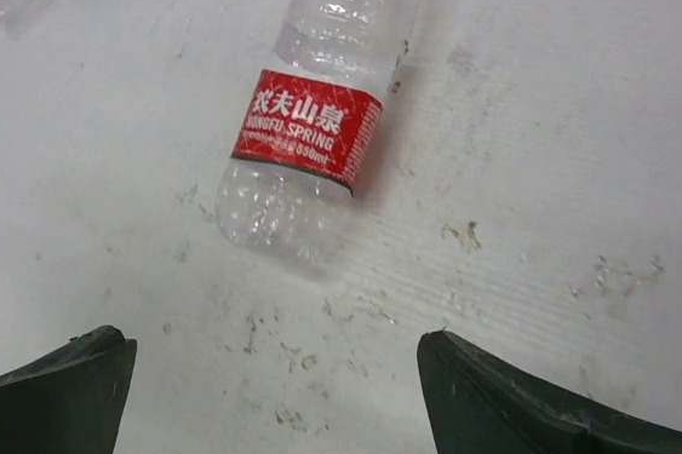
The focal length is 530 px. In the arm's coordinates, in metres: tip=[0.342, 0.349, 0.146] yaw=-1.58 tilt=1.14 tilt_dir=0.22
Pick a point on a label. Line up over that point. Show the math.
Label: at (311, 118)
Going straight down, the gripper lands at: (395, 359)
Gap right in the picture ≈ -0.022 m
Gap up in the picture ≈ 0.114 m
Picture right, in the arm's axes = (cos(yaw), sin(yaw)) = (cos(-1.58), sin(-1.58)) = (-0.009, -1.000)
Picture up, in the arm's axes = (-sin(yaw), cos(yaw)) = (1.000, -0.009)
Move = gap right × picture right + gap up × picture up = -0.022 × (-0.009, -1.000) + 0.114 × (1.000, -0.009) = (0.114, 0.021) m
New position = tip + move = (0.342, 0.349) + (0.114, 0.021) = (0.456, 0.370) m
Distance to move = √(0.114² + 0.021²) = 0.116 m
Lined up before moving (within 0.02 m)? 0.116 ≥ 0.02, so no
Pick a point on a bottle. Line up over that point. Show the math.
Bottle: at (339, 47)
Going straight down, the gripper lands at: (395, 359)
Gap right in the picture ≈ -0.012 m
Gap up in the picture ≈ 0.160 m
Picture right, in the arm's axes = (cos(yaw), sin(yaw)) = (cos(-1.58), sin(-1.58)) = (-0.009, -1.000)
Picture up, in the arm's axes = (-sin(yaw), cos(yaw)) = (1.000, -0.009)
Move = gap right × picture right + gap up × picture up = -0.012 × (-0.009, -1.000) + 0.160 × (1.000, -0.009) = (0.160, 0.011) m
New position = tip + move = (0.342, 0.349) + (0.160, 0.011) = (0.502, 0.360) m
Distance to move = √(0.160² + 0.011²) = 0.160 m
Lined up before moving (within 0.02 m)? 0.160 ≥ 0.02, so no
